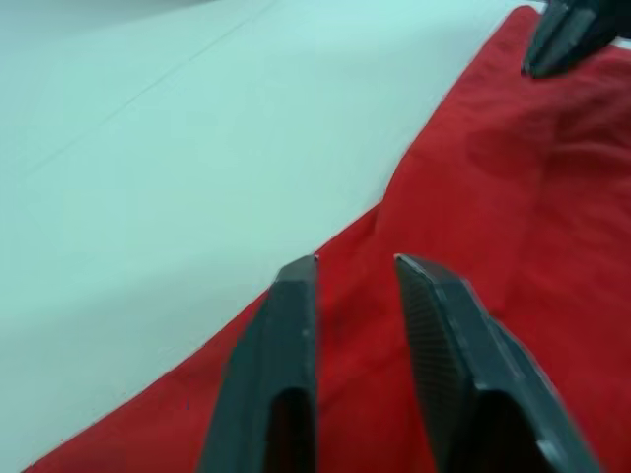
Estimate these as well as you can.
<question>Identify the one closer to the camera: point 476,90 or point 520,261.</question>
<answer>point 520,261</answer>
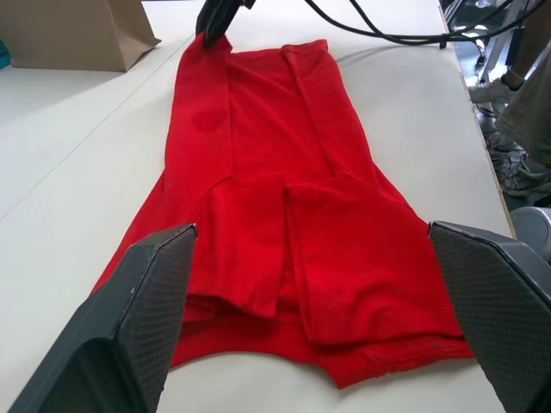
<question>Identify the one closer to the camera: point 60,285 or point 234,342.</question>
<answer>point 234,342</answer>
